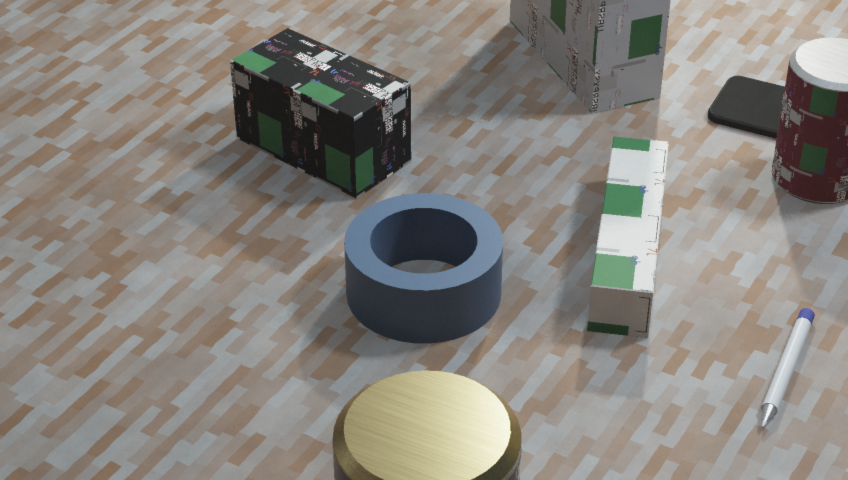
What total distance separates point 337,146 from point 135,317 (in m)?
0.210

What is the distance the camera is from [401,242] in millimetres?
1161

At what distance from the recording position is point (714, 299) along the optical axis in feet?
3.736

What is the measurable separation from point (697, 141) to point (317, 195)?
316mm

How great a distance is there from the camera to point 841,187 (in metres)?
1.216

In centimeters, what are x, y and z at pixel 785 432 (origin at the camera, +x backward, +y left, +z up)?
(-103.2, -23.5, -12.5)

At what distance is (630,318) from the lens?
109.7cm

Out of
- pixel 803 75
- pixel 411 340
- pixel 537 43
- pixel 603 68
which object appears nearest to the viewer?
pixel 411 340

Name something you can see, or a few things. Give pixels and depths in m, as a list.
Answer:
- pen (787, 364): 1.068 m

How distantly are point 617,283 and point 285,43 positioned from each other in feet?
1.186

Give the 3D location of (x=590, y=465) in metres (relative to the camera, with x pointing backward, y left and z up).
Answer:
(-1.009, -0.106, -0.144)

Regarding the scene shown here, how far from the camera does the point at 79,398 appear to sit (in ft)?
3.472

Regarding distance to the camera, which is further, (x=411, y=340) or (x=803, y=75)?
(x=803, y=75)

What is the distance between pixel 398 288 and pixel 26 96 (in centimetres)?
45.5

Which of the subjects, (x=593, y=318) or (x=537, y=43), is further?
(x=537, y=43)

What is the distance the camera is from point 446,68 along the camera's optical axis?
4.559ft

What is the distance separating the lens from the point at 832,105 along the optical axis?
3.843 ft

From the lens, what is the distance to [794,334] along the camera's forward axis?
1.093 metres
